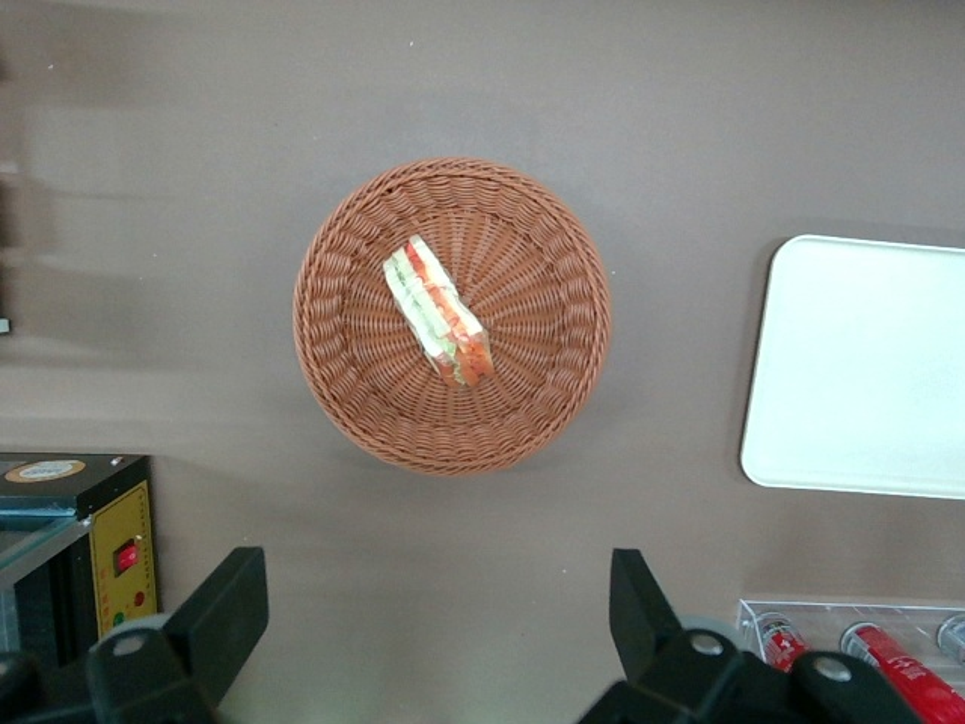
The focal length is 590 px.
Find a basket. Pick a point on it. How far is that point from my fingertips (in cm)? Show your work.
Where the fingertips would meet: pixel (443, 557), depth ≈ 16.3 cm
Basket: pixel (520, 260), depth ≈ 58.0 cm
Ahead = object depth − fingertip depth = 58.0 − 16.3 = 41.7 cm
Right of the fingertips ≈ 4.6 cm
Down from the fingertips ≈ -16.1 cm
Total distance = √(ahead² + right² + down²) = √(41.7² + 4.6² + (-16.1)²) = 44.9 cm
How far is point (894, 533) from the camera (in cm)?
65.2
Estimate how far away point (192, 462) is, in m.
0.61
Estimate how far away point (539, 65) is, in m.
0.56
